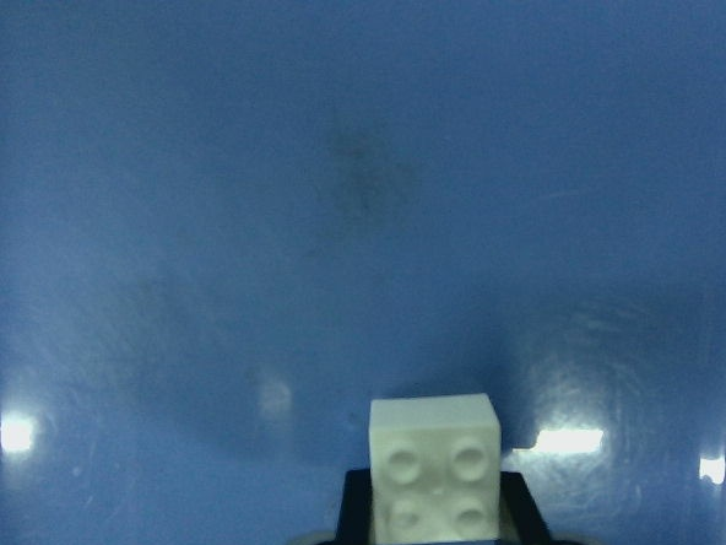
1. Lining up with the block at (434, 444) — what's the left/right and up/down move for the gripper, in inches?
Centering the claw on the block at (434, 444) means moving it 0.1 inches to the left and 0.9 inches up.
